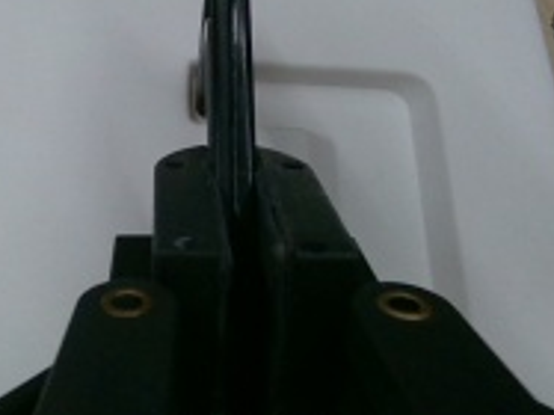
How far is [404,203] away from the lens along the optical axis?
15.2cm

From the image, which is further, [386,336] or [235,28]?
[235,28]

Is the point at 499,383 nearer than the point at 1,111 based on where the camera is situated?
Yes

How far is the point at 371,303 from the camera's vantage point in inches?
2.87

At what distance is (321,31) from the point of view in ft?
0.535

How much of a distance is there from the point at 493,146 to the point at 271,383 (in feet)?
0.316

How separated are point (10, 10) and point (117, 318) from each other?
110mm

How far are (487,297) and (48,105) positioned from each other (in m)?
0.097

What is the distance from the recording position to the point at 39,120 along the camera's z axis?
0.427 feet

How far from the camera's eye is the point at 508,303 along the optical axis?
134mm

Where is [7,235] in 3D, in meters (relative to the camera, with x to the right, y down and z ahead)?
(-0.049, 0.005, 0.113)

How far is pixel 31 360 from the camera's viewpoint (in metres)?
0.100

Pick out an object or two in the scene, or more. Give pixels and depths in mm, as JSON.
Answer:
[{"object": "lid", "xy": [7, 164], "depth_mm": 122}, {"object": "thin handle", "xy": [226, 75], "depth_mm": 101}]

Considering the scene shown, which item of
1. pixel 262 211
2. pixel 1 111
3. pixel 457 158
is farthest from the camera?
pixel 457 158

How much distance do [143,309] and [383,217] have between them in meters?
0.088

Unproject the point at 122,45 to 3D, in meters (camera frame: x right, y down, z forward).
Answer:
(-0.037, -0.038, 0.148)

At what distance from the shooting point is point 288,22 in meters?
0.162

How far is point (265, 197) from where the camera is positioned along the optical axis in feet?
0.295
